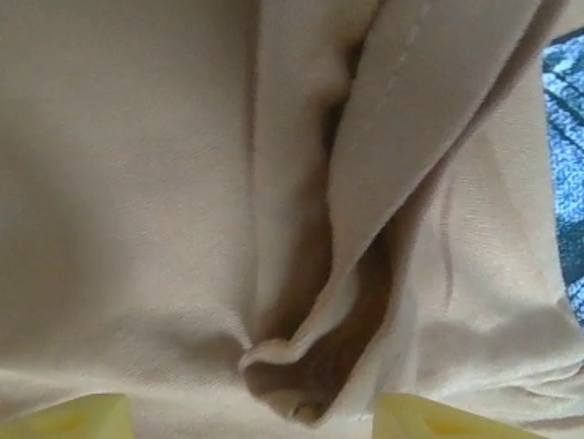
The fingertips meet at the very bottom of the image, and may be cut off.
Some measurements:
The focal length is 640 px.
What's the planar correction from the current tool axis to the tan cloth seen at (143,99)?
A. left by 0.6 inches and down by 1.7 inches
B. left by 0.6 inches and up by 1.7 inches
B
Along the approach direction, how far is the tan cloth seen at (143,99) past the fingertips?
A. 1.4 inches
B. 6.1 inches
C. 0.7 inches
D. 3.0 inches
C
